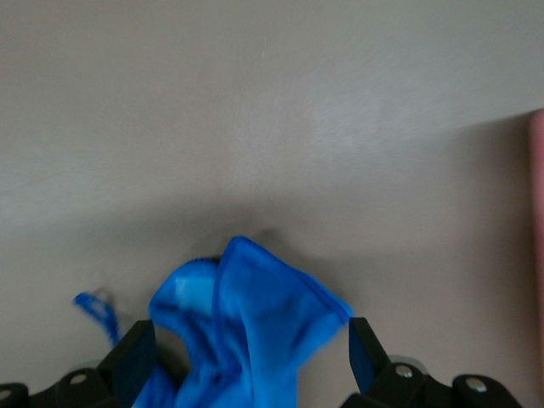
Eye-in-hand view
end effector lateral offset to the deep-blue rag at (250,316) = 3 mm to the left.
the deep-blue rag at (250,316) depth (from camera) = 195 mm.
